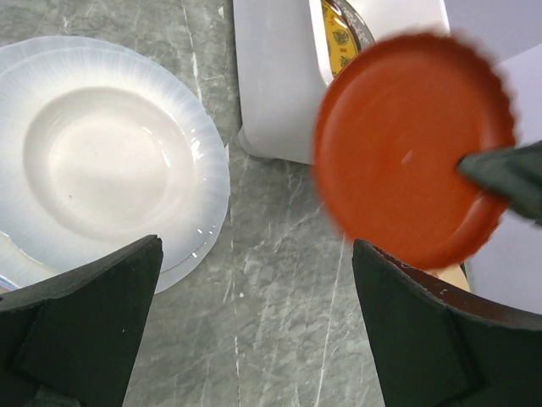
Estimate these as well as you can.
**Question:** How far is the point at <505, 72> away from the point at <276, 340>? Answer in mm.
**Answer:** 769 mm

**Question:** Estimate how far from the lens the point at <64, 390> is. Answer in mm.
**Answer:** Estimated at 81 mm.

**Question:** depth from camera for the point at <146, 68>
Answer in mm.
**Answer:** 283 mm.

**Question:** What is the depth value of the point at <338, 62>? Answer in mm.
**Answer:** It's 436 mm away.

